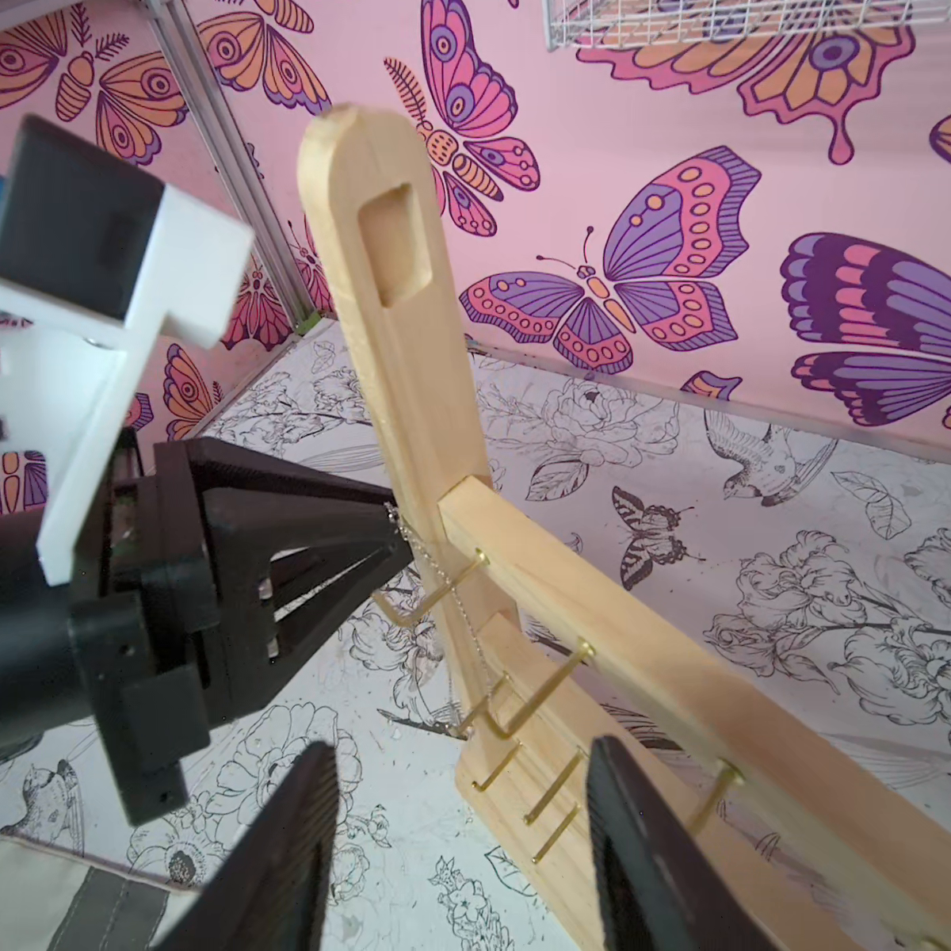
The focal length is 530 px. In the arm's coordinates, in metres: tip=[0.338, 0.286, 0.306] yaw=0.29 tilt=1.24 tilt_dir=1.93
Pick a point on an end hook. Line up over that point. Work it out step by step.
End hook: pixel (436, 596)
Going straight down, the gripper lands at: (572, 943)
Error right in the picture ≈ -0.023 m
Error up in the picture ≈ 0.070 m
Picture right, in the arm's axes = (cos(yaw), sin(yaw)) = (cos(0.29), sin(0.29)) = (0.958, 0.286)
Picture up, in the arm's axes = (-sin(yaw), cos(yaw)) = (-0.286, 0.958)
Move = error right × picture right + error up × picture up = -0.023 × (0.958, 0.286) + 0.070 × (-0.286, 0.958) = (-0.042, 0.060) m
Goal = tip + move = (0.338, 0.286) + (-0.042, 0.060) = (0.296, 0.346) m
Length of the move = √((-0.042)² + 0.060²) = 0.073 m
Lined up to begin with (within 0.02 m)? 0.073 ≥ 0.02, so no
